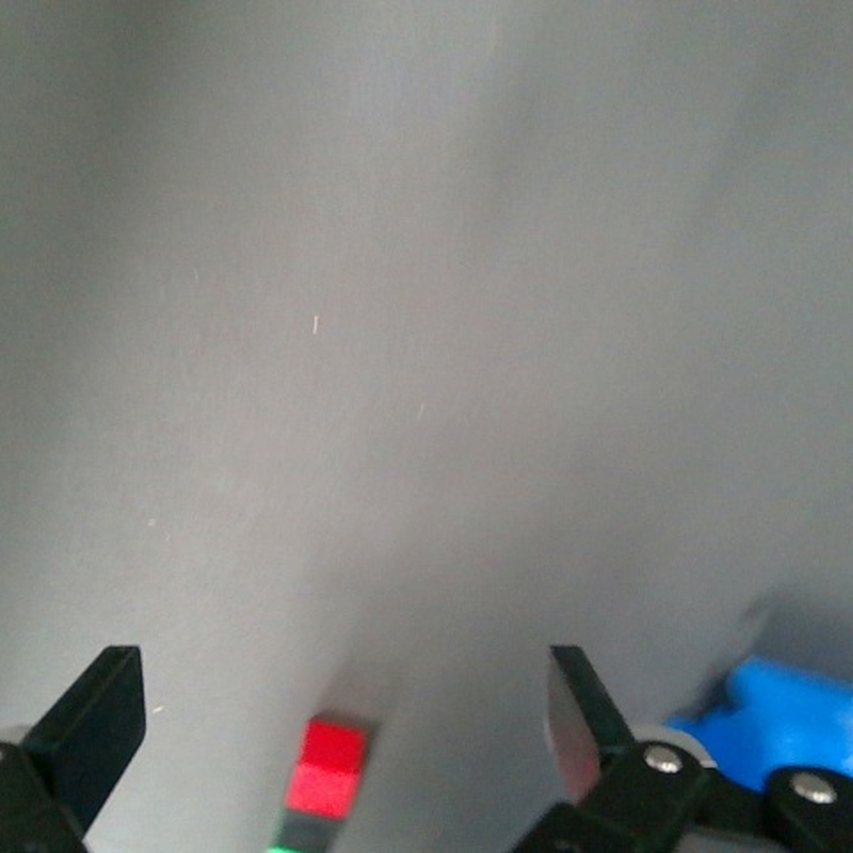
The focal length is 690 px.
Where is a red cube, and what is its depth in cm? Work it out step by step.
Location: (333, 768)
Edge pixels: (298, 762), (360, 778)
Span in pixels = √((360 - 298)² + (778 - 762)²) = 64 px
Actual span ≈ 3.7 cm
Depth = focal length · actual span / span in pixels = 690 · 3.7 / 64 = 39.9 cm
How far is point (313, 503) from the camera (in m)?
0.375
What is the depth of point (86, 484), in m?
0.379
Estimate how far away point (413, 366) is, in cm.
35.0
